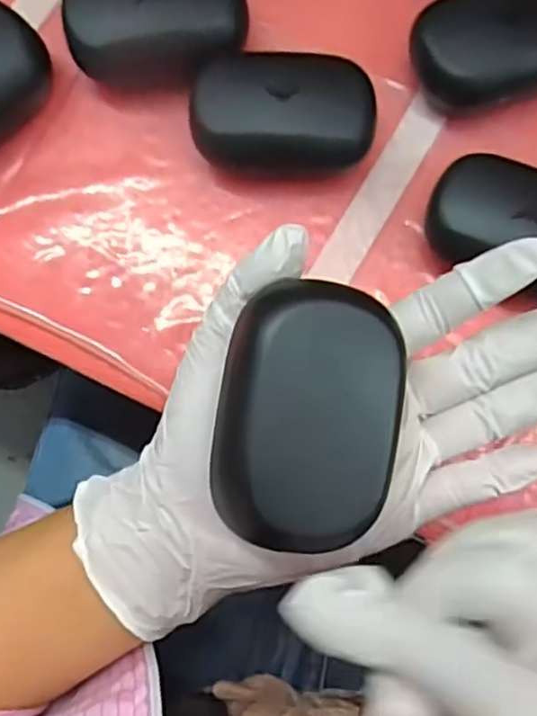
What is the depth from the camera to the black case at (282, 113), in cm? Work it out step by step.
Edges: (189, 113), (376, 113)
Actual span across the line of sight ≈ 8.9 cm
Span in pixels = 376 - 189 = 187 px
Focal length ≈ 660 px
Depth = focal length * actual span / span in pixels = 660 * 8.9 / 187 = 31.4 cm
